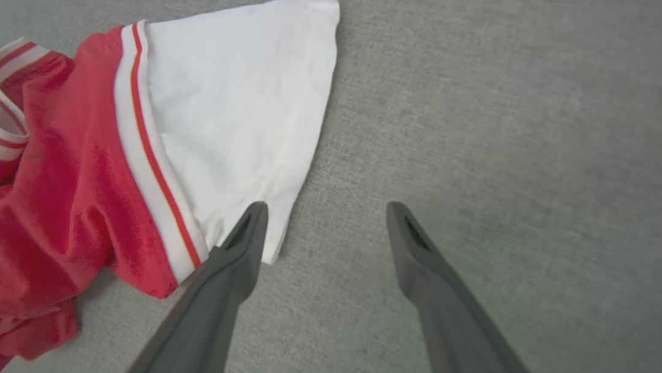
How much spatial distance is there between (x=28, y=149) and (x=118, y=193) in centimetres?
5.5

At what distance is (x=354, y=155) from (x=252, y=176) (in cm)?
5.0

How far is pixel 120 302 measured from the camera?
6.39 inches

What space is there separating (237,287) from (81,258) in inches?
4.07

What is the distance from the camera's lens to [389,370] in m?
0.12

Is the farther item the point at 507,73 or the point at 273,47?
the point at 273,47

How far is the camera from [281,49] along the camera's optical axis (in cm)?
15.6

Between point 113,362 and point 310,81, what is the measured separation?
0.20 metres

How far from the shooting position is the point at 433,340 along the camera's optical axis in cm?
6.8

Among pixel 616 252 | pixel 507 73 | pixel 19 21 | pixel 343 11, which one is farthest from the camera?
pixel 19 21

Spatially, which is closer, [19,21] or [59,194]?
[59,194]

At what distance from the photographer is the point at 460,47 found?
138 mm

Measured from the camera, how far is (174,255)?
13.4 centimetres

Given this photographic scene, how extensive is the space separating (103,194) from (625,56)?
0.24 meters

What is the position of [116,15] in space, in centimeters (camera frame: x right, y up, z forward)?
(-14.8, 11.8, 19.7)

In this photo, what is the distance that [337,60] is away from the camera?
0.494ft

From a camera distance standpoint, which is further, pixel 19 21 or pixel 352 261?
pixel 19 21

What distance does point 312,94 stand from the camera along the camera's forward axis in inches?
5.77

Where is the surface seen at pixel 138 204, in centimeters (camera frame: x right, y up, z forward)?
(-9.1, -0.8, 13.7)

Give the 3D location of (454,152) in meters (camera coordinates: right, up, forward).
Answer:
(0.053, 0.015, 0.130)

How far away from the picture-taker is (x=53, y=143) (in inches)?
5.70

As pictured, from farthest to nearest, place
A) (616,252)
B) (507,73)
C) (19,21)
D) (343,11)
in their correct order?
(19,21), (343,11), (507,73), (616,252)

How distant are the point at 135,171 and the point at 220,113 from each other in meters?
0.05
